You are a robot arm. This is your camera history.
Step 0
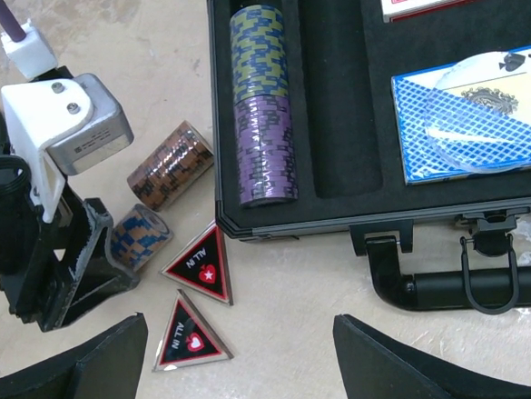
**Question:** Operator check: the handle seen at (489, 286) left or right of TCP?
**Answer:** Pretty sure it's right.

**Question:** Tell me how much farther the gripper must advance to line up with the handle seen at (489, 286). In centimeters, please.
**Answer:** The handle seen at (489, 286) is 6.1 centimeters ahead.

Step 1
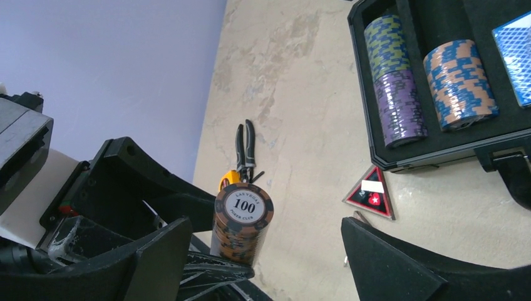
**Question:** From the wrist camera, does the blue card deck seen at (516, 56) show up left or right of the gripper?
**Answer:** My answer: right.

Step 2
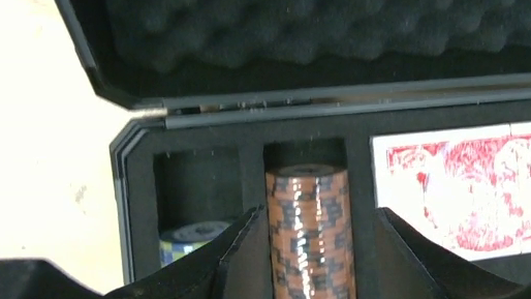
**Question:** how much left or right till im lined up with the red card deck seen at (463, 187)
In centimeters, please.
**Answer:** About 6.9 centimeters right, I think.

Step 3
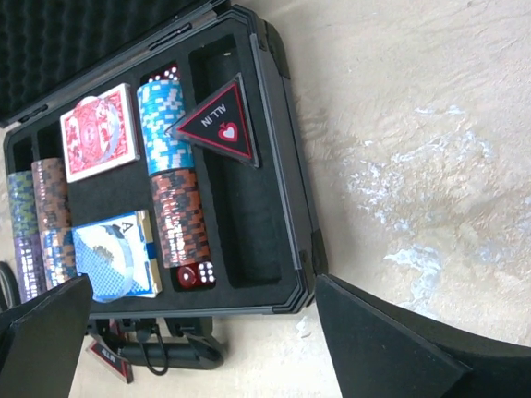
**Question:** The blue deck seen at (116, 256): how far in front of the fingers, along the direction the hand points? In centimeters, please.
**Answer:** Approximately 11.5 centimeters.

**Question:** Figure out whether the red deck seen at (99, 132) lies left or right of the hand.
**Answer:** Left!

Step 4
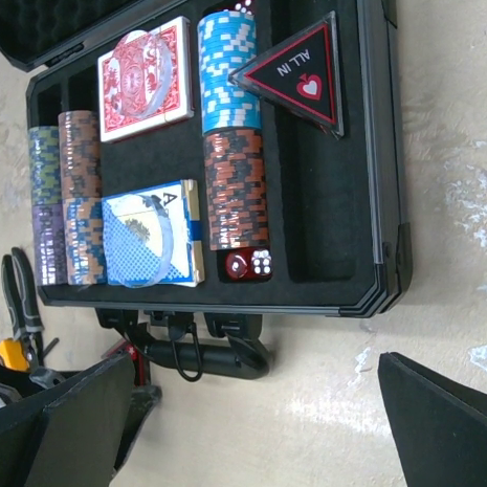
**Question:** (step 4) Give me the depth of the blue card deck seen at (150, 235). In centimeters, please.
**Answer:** Its depth is about 30.1 centimeters.

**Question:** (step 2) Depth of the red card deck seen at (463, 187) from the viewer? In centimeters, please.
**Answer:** About 21.7 centimeters from the camera.

